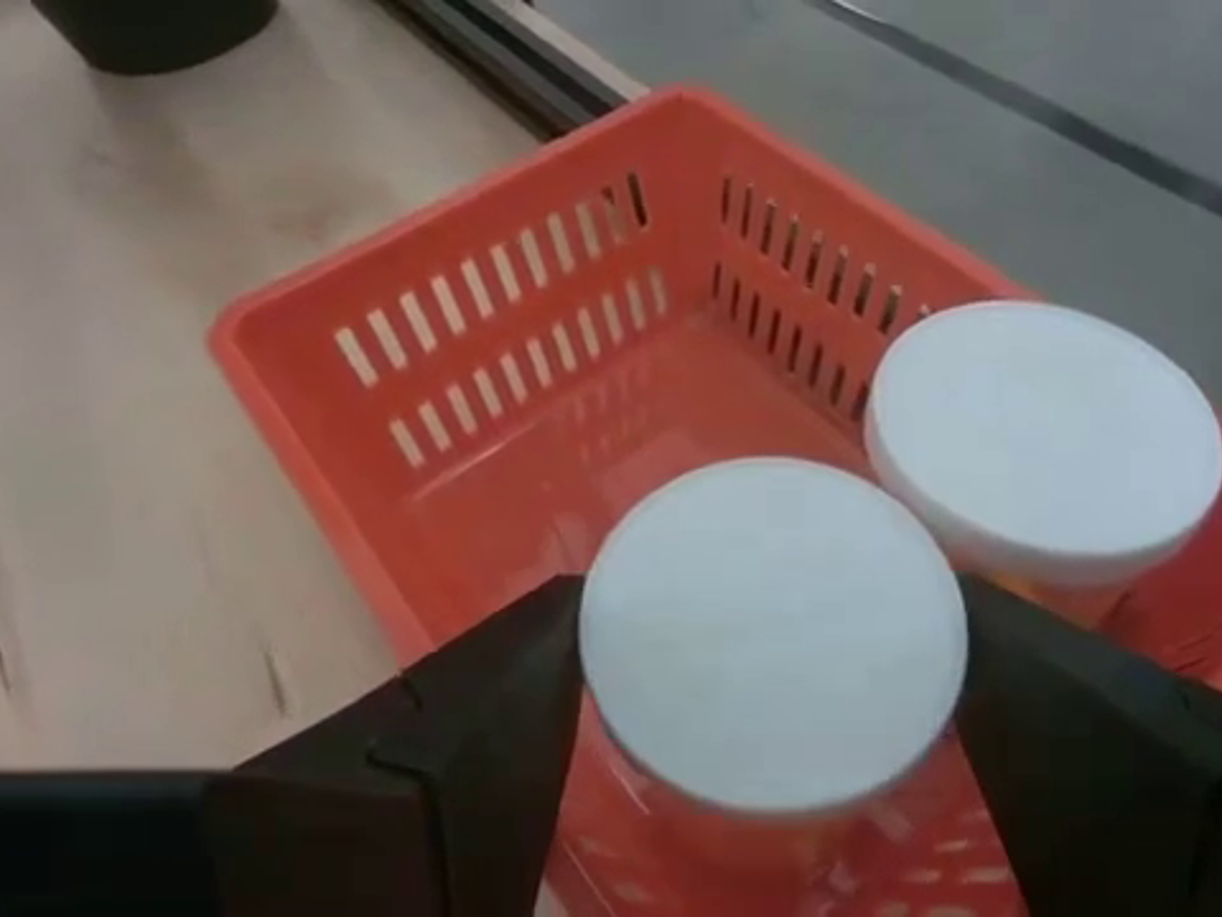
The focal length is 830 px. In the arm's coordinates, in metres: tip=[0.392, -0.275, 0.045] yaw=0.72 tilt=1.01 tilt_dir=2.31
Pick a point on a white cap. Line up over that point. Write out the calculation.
White cap: at (770, 607)
Where the gripper would land: (764, 604)
Gap right in the image ≈ 0.000 m
Gap up in the image ≈ -0.008 m
Image right, in the arm's axes = (cos(yaw), sin(yaw)) = (cos(0.72), sin(0.72)) = (0.752, 0.659)
Image up, in the arm's axes = (-sin(yaw), cos(yaw)) = (-0.659, 0.752)
Move = gap right × image right + gap up × image up = 0.000 × (0.752, 0.659) + (-0.008) × (-0.659, 0.752) = (0.005, -0.006) m
Target = tip + move = (0.392, -0.275) + (0.005, -0.006) = (0.397, -0.281) m
Length of the move = √(0.005² + (-0.006)²) = 0.008 m
Lined up before the move (within 0.02 m)? 0.008 < 0.02, so yes
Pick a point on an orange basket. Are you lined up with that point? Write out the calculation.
Orange basket: at (617, 322)
Where the gripper would land: (764, 604)
Gap right in the image ≈ -0.028 m
Gap up in the image ≈ 0.097 m
Image right, in the arm's axes = (cos(yaw), sin(yaw)) = (cos(0.72), sin(0.72)) = (0.752, 0.659)
Image up, in the arm's axes = (-sin(yaw), cos(yaw)) = (-0.659, 0.752)
Move = gap right × image right + gap up × image up = -0.028 × (0.752, 0.659) + 0.097 × (-0.659, 0.752) = (-0.085, 0.054) m
Target = tip + move = (0.392, -0.275) + (-0.085, 0.054) = (0.307, -0.221) m
Length of the move = √((-0.085)² + 0.054²) = 0.101 m
Lined up (within 0.02 m)? 0.101 ≥ 0.02, so no
